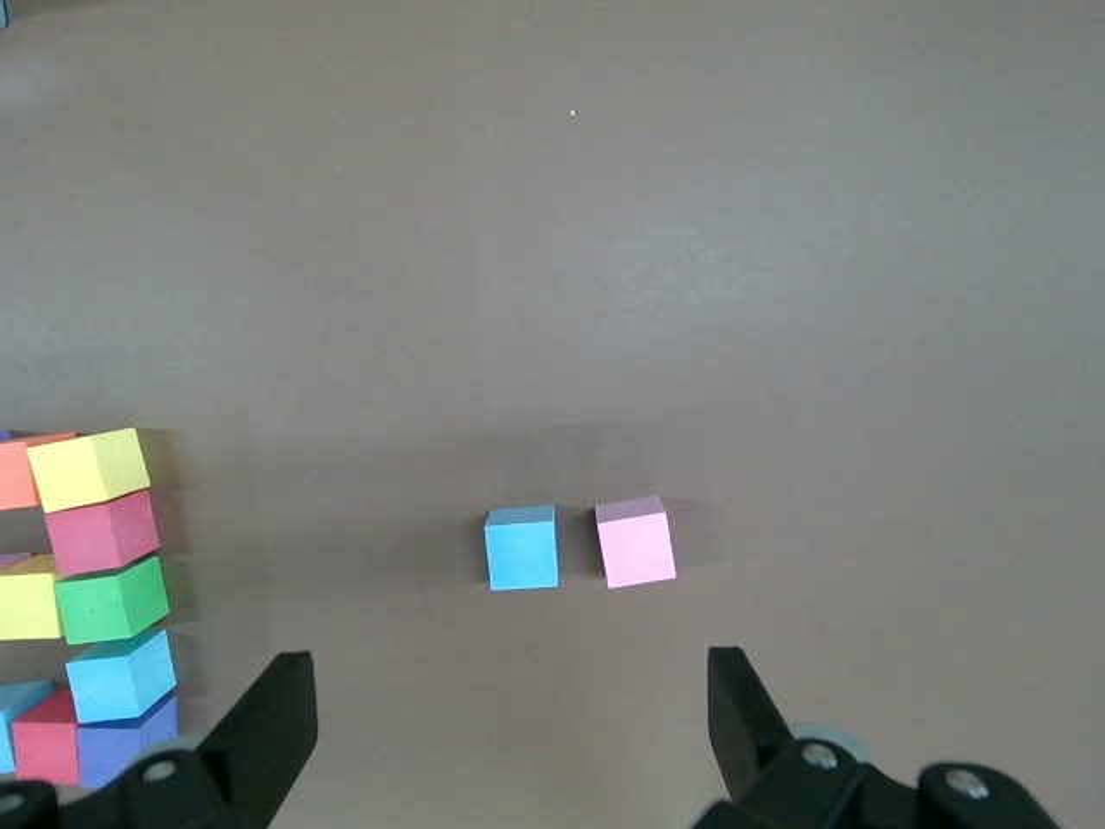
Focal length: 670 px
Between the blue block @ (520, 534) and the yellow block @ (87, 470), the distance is 388 millimetres.
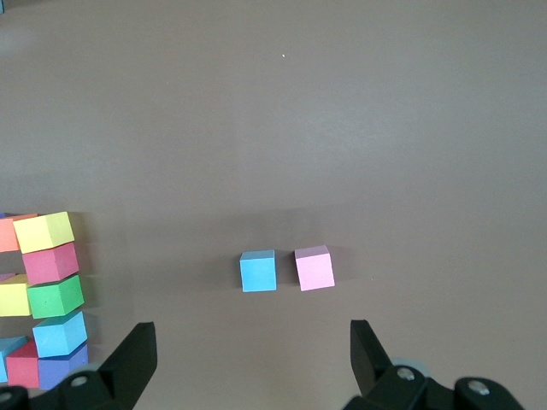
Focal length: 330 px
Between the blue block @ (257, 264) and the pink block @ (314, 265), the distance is 100 millimetres.
